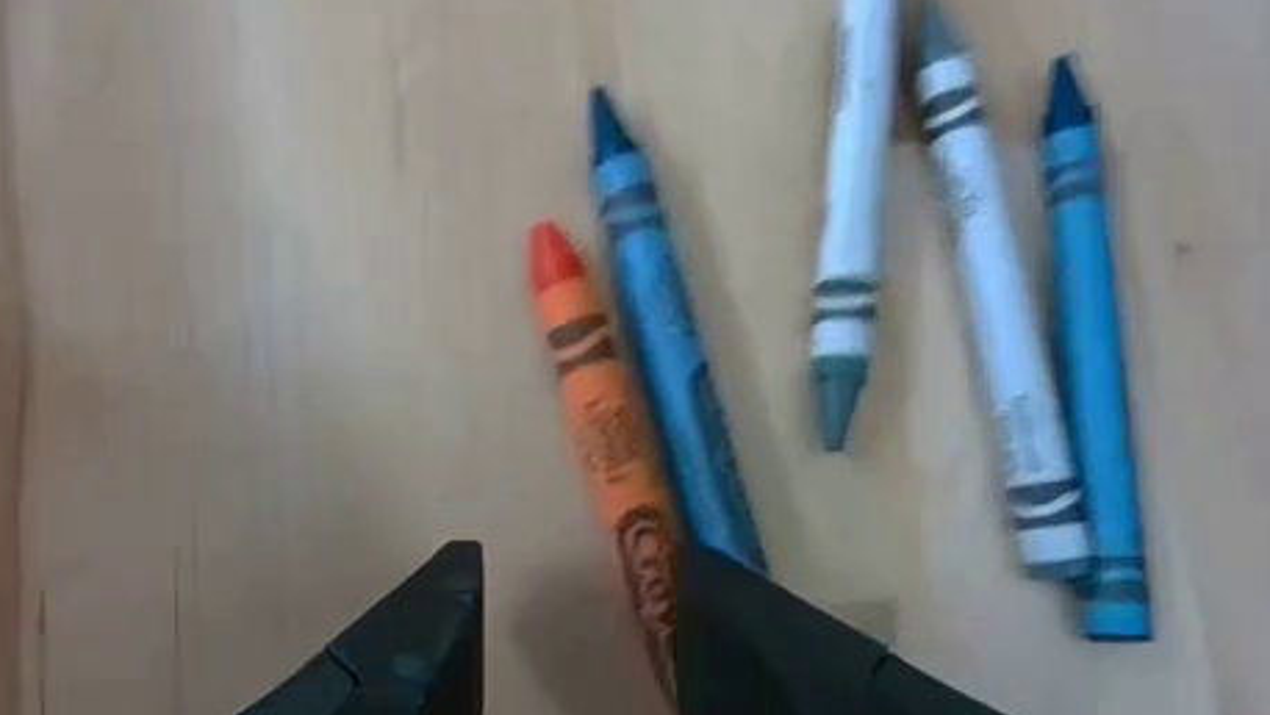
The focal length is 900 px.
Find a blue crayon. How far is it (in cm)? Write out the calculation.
Pixel: (1088, 297)
Edges: (1061, 59), (1119, 638)
Apparent size = √((1119 - 1061)² + (638 - 59)²) = 582 px
Real size ≈ 9.1 cm
Depth = focal length × real size / apparent size = 900 × 9.1 / 582 = 14.1 cm
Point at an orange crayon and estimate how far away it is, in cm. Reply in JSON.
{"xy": [600, 392], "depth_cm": 11.8}
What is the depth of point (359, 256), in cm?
12.1
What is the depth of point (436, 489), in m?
0.118
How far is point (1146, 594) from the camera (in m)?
0.127
